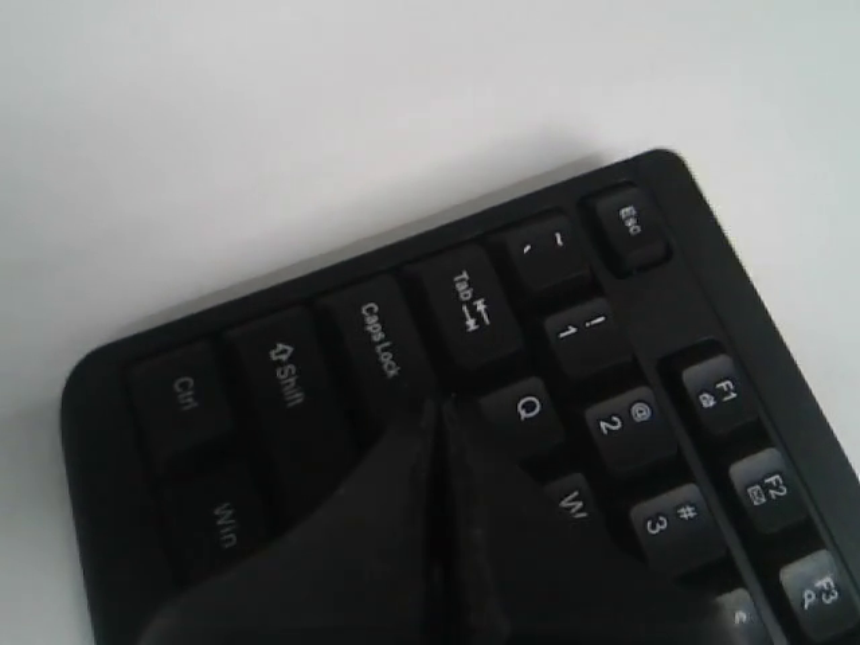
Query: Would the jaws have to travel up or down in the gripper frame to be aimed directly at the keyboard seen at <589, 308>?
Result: up
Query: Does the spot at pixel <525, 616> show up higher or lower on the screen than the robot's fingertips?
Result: lower
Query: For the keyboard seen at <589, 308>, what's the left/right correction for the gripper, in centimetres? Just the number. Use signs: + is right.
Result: +3.0
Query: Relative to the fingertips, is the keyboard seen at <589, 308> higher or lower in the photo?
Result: higher
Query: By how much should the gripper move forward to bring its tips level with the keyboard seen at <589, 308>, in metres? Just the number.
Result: 0.021
